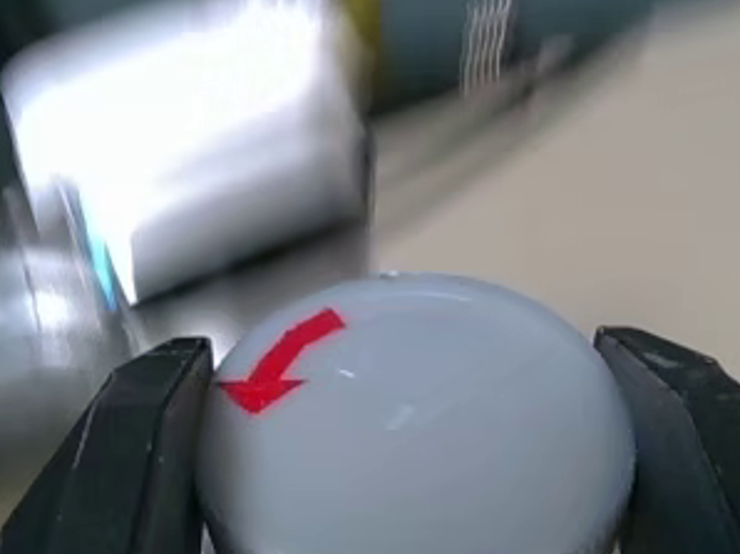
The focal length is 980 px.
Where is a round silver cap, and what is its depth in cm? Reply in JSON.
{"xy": [415, 421], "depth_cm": 10.7}
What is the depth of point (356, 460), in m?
0.103
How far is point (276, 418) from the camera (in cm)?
10.8
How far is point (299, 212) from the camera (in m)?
0.154
